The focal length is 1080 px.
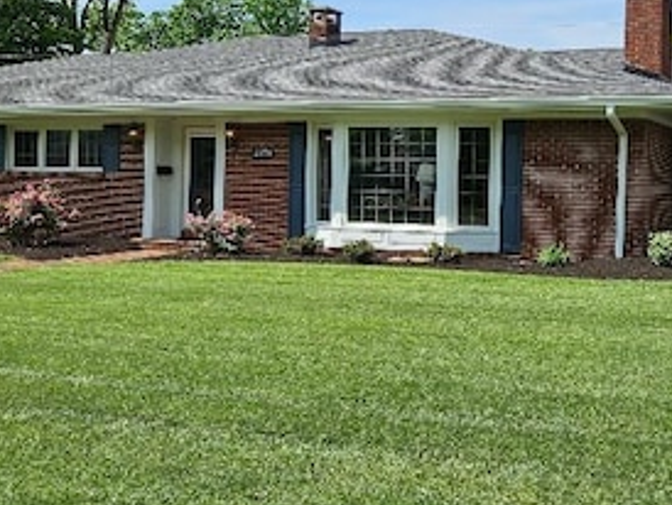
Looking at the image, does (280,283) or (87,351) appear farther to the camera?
(280,283)

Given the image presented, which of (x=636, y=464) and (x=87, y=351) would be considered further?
(x=87, y=351)

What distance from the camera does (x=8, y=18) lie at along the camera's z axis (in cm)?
3682

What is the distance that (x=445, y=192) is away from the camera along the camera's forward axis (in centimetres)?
1504

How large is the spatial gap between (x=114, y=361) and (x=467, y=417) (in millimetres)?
2754

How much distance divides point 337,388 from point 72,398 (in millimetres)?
1552

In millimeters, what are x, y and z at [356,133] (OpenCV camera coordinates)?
(310, -1734, 15605)

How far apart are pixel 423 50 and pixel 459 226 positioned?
4.62 meters

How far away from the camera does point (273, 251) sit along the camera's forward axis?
15919 mm

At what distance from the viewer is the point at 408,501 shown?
4607 mm

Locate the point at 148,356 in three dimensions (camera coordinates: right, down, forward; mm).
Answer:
(-1303, 720, 7751)

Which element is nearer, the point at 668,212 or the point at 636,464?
the point at 636,464

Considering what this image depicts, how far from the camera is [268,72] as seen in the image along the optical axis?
1784cm

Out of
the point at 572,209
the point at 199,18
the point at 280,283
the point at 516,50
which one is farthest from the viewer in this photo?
the point at 199,18

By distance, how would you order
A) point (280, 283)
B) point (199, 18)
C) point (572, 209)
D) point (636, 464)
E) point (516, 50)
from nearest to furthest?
point (636, 464)
point (280, 283)
point (572, 209)
point (516, 50)
point (199, 18)

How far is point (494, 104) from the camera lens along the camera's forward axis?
45.7ft

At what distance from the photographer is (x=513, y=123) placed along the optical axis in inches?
574

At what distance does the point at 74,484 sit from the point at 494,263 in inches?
396

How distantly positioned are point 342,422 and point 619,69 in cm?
1101

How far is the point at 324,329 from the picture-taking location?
8902mm

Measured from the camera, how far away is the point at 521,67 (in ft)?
53.5

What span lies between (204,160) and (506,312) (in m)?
8.80

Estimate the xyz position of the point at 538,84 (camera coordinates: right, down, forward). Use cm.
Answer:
(277, -230, 1448)
